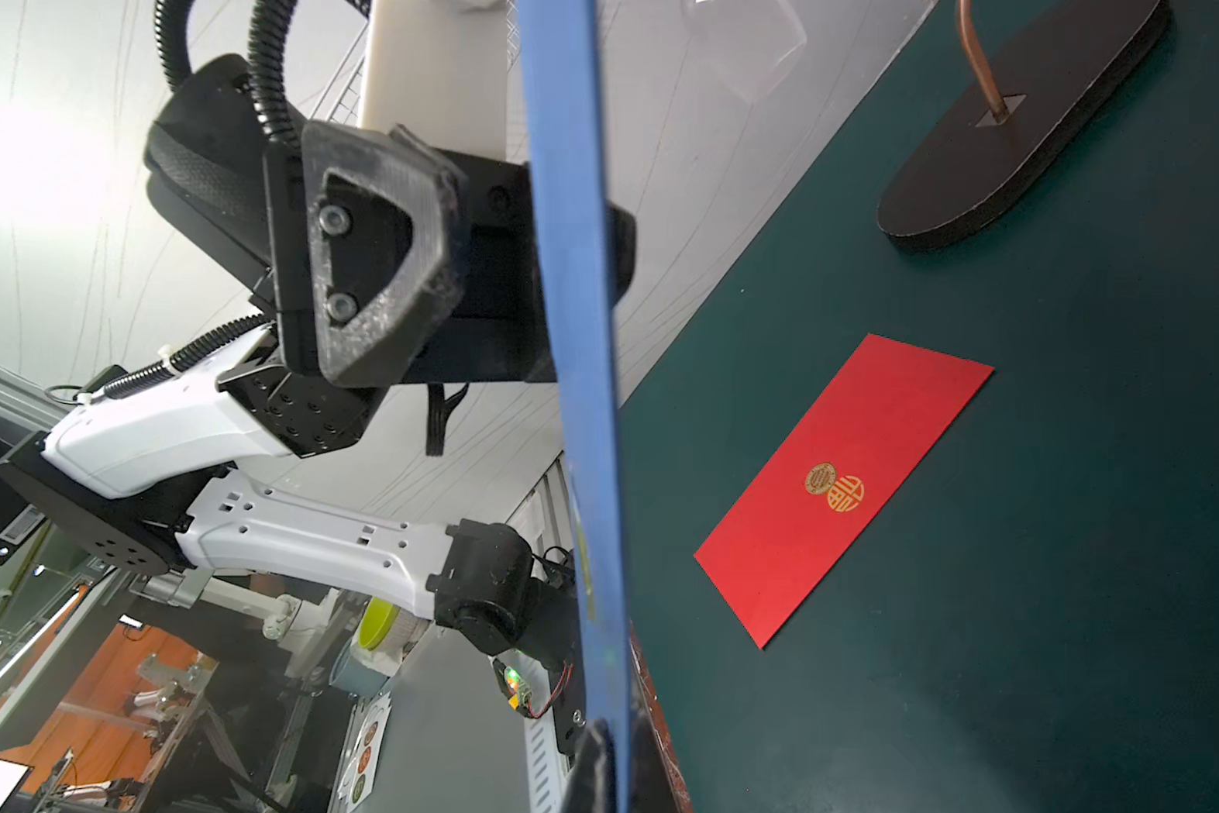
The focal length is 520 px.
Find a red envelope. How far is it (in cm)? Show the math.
Location: (897, 419)
Edges: (727, 602), (933, 351)
Span in pixels = √((933 − 727)² + (602 − 351)²) = 325 px
Actual span ≈ 17.9 cm
Distance = focal length × actual span / span in pixels = 520 × 17.9 / 325 = 28.6 cm
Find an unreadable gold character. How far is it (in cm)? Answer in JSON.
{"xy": [846, 493], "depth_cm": 29.1}
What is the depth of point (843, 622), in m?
0.259
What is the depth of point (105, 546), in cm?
30.3
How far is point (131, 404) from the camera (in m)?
0.271
